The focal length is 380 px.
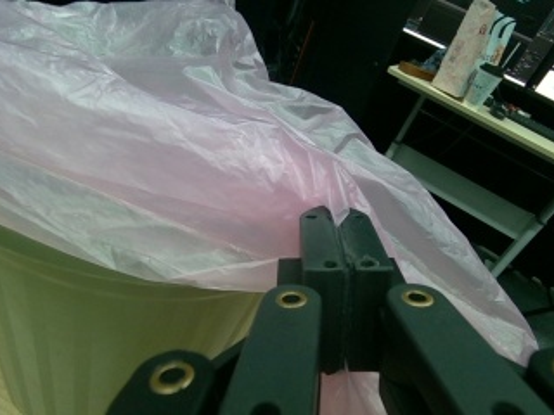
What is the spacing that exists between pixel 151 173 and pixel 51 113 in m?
0.036

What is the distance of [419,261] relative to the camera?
0.136m

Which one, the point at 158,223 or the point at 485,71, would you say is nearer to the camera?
the point at 158,223

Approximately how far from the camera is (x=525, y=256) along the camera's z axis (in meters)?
1.780

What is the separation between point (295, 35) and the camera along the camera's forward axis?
193.4 centimetres

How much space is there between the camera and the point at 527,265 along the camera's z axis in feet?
6.000

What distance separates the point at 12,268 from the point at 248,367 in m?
0.137

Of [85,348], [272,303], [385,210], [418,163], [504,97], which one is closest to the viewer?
[272,303]

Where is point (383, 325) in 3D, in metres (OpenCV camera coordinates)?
(0.021, 0.023, 0.073)

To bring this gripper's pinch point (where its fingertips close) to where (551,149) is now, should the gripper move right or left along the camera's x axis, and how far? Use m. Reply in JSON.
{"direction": "right", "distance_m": 0.940}

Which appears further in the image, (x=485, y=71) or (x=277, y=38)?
(x=277, y=38)

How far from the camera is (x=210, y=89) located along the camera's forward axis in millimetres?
170

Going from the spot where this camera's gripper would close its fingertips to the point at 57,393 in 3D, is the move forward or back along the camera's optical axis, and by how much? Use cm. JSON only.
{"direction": "forward", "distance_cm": 9.4}

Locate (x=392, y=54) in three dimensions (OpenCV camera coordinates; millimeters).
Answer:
(461, -612, 1475)

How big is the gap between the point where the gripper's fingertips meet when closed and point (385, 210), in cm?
4.1

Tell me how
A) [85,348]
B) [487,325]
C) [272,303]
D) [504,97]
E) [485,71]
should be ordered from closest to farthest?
[272,303]
[487,325]
[85,348]
[485,71]
[504,97]

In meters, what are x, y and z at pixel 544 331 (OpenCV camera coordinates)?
(1.194, 0.553, 1.601)

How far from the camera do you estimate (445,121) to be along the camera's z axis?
1.784 m

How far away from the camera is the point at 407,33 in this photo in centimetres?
158.5

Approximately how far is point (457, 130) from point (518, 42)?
448mm

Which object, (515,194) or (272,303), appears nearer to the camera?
(272,303)

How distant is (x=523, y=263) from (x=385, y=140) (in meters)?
0.938

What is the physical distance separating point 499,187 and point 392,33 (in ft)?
3.063

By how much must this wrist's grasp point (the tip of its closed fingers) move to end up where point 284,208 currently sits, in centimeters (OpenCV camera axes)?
(-1.3, -0.6, 1.3)

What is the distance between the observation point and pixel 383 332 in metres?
0.074

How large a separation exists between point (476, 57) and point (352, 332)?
143.2 centimetres

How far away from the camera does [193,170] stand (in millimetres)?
122
